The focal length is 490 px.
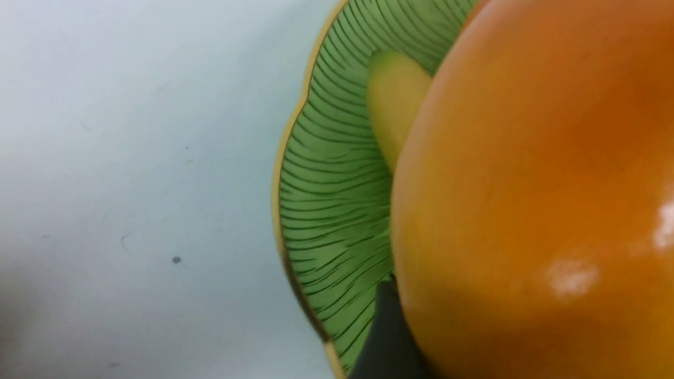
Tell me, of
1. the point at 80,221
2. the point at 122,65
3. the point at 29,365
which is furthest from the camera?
the point at 122,65

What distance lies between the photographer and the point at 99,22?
0.962ft

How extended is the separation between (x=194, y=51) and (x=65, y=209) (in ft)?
0.36

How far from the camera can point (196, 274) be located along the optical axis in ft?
0.77

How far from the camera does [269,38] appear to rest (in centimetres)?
28.2

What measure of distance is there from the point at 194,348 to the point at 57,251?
0.09m

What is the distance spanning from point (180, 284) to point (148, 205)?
0.148 ft

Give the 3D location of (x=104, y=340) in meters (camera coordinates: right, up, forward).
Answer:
(-0.106, -0.069, 0.226)

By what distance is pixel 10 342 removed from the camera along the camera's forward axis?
228 millimetres

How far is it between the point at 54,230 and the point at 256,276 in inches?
4.18

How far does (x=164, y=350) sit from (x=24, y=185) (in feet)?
0.39

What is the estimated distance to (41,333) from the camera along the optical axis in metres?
0.23

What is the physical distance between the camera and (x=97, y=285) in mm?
235

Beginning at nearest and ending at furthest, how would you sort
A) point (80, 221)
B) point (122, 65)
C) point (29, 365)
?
point (29, 365)
point (80, 221)
point (122, 65)

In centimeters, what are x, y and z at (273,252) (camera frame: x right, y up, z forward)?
(-3.1, -3.0, 23.7)

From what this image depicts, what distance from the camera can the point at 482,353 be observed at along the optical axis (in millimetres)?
73

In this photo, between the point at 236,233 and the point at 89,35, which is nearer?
the point at 236,233

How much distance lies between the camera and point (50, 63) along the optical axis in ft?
0.93

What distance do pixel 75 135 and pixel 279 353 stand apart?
0.16 m

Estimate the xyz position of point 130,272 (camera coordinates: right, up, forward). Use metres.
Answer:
(-0.099, -0.040, 0.237)

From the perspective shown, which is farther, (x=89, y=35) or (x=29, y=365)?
(x=89, y=35)

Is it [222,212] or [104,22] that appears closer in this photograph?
[222,212]

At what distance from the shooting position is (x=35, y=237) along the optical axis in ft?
0.81
